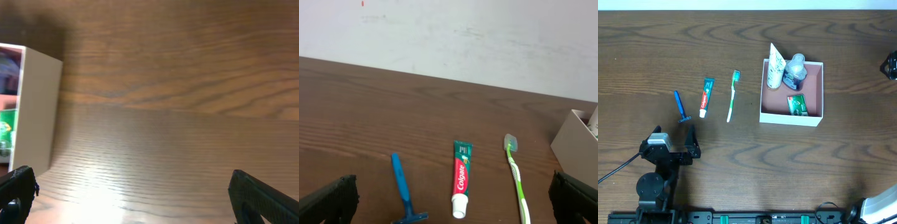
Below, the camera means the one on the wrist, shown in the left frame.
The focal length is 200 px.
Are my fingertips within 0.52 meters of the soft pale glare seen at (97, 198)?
yes
